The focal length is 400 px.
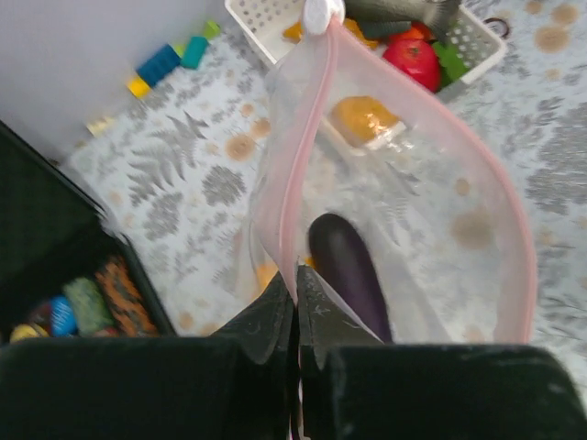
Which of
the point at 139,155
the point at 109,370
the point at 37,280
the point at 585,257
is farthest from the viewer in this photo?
the point at 139,155

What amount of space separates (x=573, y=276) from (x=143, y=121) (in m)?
0.592

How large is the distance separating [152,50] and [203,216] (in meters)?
0.271

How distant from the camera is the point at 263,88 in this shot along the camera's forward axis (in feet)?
1.844

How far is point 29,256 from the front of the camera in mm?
503

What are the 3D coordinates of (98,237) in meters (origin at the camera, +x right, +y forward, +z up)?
(-0.247, 0.503, -0.023)

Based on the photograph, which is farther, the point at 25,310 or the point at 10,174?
the point at 25,310

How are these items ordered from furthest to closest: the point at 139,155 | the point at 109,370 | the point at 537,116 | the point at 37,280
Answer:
the point at 139,155 → the point at 37,280 → the point at 537,116 → the point at 109,370

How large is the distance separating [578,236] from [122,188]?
1.901 ft

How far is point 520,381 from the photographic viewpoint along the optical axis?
3.1 cm

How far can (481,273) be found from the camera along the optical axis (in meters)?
0.436

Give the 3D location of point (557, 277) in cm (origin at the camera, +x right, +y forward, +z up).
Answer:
(28.8, 41.9, -6.3)

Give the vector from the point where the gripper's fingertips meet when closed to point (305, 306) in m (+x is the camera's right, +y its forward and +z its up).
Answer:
(0.002, -0.049, -0.002)

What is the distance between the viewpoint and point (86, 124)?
60.5 cm

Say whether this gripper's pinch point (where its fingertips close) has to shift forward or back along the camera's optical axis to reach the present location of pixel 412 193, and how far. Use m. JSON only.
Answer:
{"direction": "forward", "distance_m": 0.329}

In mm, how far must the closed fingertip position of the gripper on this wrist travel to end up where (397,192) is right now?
360

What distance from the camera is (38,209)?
1.558 ft

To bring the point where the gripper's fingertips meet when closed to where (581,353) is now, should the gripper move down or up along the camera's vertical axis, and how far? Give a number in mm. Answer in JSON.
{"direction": "down", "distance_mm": 118}

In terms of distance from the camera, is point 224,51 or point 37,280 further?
point 224,51

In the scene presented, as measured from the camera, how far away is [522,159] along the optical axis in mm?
462

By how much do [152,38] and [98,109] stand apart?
135 millimetres

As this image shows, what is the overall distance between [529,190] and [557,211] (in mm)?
37

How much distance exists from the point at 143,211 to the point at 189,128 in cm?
13.4

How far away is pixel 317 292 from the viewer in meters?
0.112

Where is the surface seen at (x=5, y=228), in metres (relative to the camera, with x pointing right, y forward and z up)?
(-0.344, 0.473, -0.010)

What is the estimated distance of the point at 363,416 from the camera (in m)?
0.030

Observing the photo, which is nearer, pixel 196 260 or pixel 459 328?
pixel 459 328
